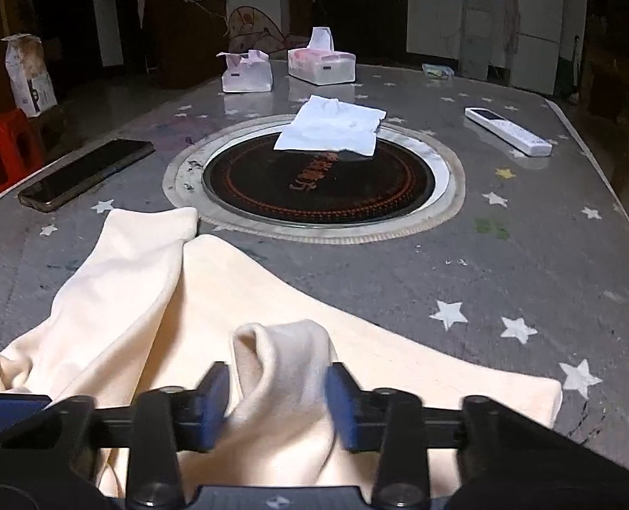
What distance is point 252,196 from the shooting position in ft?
1.235

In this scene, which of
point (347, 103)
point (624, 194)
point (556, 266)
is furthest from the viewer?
point (624, 194)

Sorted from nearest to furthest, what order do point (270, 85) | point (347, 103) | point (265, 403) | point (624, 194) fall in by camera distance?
1. point (265, 403)
2. point (347, 103)
3. point (270, 85)
4. point (624, 194)

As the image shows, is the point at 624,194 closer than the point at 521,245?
No

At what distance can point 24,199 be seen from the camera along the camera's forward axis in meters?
0.369

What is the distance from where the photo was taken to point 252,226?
33.3 centimetres

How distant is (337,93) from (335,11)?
4.231m

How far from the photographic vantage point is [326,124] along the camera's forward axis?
0.518 m

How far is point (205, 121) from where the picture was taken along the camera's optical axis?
1.828ft

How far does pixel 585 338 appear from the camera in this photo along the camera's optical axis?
0.758ft

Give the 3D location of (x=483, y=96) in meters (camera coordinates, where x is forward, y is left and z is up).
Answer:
(0.709, -0.322, 0.297)

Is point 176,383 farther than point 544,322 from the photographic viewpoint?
No

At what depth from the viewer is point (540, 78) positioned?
3.560 metres

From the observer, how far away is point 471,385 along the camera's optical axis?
0.628 ft

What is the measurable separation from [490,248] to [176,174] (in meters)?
0.308

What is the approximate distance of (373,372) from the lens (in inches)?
7.94

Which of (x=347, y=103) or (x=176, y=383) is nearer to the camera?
(x=176, y=383)

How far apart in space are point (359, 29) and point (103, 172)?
4554 millimetres

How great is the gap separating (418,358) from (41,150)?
2.164m

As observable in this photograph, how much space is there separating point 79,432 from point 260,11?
429.0 centimetres

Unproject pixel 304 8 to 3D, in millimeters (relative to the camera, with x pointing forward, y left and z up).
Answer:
(3802, 54, 2547)

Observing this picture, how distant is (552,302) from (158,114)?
59.7 centimetres

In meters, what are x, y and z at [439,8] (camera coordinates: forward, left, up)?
(3.855, -1.406, 2.663)
